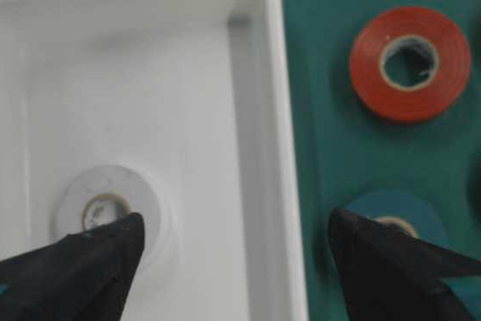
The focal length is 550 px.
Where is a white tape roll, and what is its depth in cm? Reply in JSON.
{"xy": [108, 191], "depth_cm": 37.1}
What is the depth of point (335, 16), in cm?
37.8
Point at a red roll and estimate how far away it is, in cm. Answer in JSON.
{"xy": [419, 28], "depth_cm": 34.9}
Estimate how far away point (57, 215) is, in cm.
37.7
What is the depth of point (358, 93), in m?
0.352
